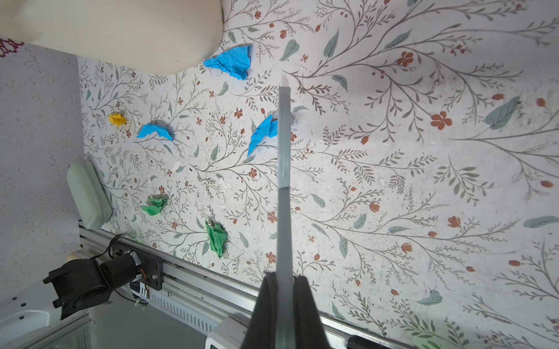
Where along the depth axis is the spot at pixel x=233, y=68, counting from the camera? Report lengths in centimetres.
33.9 centimetres
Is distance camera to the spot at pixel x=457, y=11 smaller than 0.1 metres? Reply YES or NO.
NO
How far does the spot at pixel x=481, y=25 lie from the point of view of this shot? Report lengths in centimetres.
20.0 centimetres
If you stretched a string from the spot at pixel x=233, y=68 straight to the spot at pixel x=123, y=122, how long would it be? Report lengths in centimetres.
34.8 centimetres
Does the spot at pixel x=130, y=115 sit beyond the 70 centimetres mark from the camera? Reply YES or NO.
NO
